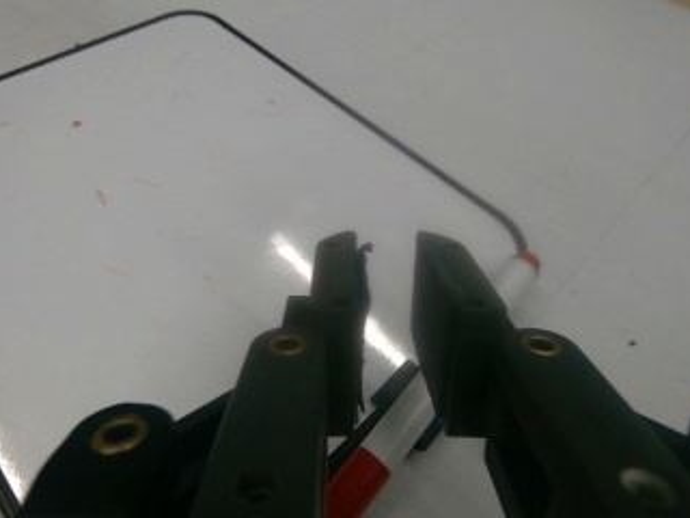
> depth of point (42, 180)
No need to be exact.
About 16 cm
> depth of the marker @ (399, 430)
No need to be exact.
About 11 cm
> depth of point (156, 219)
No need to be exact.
About 16 cm
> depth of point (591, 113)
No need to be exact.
About 21 cm
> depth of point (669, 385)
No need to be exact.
About 14 cm
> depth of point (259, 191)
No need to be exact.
About 17 cm
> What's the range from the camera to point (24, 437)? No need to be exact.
About 12 cm
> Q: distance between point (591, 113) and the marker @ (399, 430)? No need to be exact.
About 17 cm
